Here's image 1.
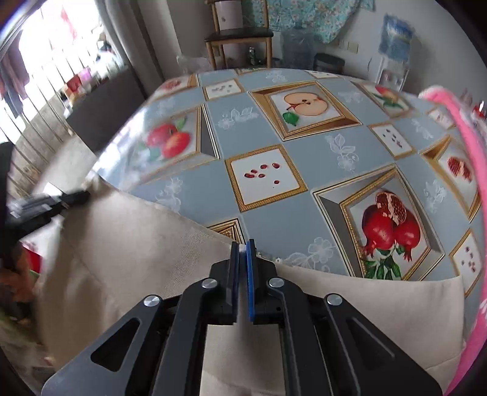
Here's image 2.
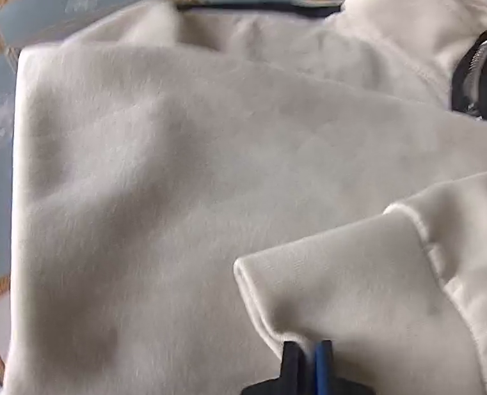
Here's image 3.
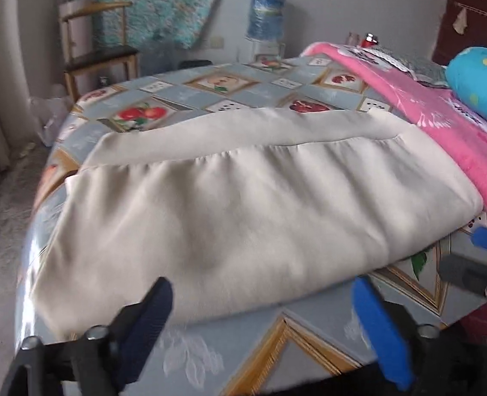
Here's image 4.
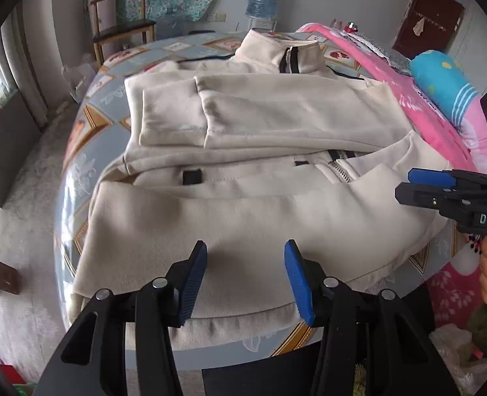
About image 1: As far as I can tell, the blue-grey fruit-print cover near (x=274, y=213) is 16.8 centimetres from the camera.
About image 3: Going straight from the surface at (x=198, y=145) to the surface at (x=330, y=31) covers 226.0 centimetres.
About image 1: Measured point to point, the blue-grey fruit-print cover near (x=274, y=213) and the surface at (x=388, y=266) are 12.5 centimetres apart.
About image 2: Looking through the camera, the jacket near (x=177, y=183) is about 15.1 centimetres away.
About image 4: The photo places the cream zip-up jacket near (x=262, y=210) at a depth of 14.8 centimetres.
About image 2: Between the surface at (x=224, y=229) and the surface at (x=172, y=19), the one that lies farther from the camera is the surface at (x=172, y=19).
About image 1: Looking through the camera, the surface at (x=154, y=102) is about 30.8 centimetres away.
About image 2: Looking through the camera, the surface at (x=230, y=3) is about 23.5 centimetres away.
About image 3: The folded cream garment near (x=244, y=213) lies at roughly 21.9 centimetres from the camera.
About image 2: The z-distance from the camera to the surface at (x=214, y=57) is 18.5 centimetres.
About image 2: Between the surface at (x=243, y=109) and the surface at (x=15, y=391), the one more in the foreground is the surface at (x=15, y=391).
